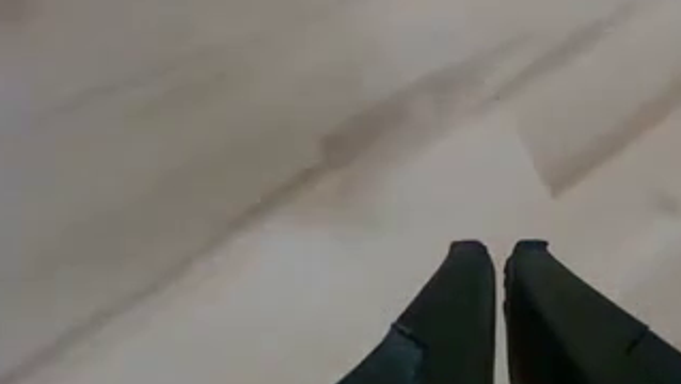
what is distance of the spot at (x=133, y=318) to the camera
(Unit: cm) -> 22.3 cm
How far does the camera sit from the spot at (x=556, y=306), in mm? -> 79 mm
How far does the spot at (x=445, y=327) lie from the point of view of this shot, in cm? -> 7.5 cm
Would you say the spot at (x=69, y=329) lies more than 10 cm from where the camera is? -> yes
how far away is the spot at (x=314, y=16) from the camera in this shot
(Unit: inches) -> 8.7 in
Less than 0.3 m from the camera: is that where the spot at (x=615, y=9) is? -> yes
